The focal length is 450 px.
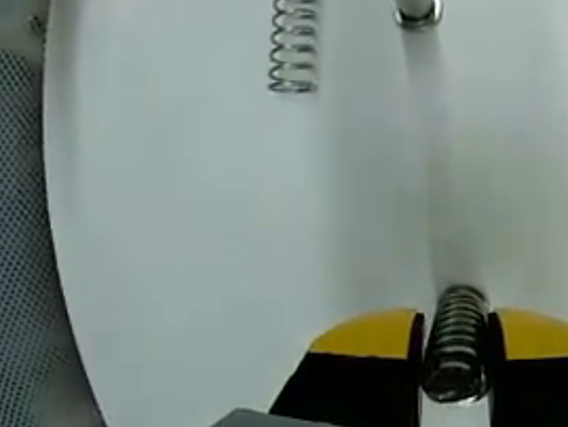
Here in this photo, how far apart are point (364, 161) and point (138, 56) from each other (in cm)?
11.0

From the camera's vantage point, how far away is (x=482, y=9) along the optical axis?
0.124 m

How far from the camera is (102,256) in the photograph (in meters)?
0.197

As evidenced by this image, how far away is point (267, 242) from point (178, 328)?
0.060 meters

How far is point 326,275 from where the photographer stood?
0.153 meters

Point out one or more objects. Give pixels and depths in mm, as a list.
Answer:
- spring [459, 345]: 100 mm

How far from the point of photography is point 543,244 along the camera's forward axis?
123mm

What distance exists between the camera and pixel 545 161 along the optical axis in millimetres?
121

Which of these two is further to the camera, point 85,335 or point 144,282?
point 85,335

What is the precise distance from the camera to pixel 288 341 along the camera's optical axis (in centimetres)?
16.2

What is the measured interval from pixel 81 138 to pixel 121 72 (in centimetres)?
3.8

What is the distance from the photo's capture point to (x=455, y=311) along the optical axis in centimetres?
12.1

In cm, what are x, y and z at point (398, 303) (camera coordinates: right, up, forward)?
(3.6, -3.0, 14.4)

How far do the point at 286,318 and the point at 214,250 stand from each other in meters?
0.036

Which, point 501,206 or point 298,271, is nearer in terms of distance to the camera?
point 501,206

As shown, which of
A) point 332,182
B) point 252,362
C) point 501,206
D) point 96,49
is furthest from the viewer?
point 96,49

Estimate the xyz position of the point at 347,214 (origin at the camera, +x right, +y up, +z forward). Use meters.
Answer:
(0.021, 0.000, 0.148)

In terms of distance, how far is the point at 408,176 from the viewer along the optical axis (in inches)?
5.46
